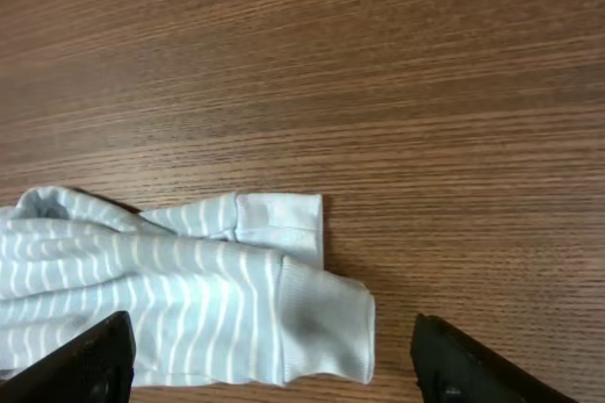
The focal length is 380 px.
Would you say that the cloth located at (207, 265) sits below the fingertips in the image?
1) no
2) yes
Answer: 1) no
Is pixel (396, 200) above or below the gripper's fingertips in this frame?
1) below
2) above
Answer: 2) above
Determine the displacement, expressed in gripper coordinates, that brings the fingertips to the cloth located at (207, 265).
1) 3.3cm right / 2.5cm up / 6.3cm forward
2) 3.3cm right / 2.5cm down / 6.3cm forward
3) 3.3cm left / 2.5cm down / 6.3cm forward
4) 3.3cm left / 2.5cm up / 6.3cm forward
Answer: 3) 3.3cm left / 2.5cm down / 6.3cm forward
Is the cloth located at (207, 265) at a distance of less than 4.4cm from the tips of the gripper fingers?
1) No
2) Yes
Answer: 1) No
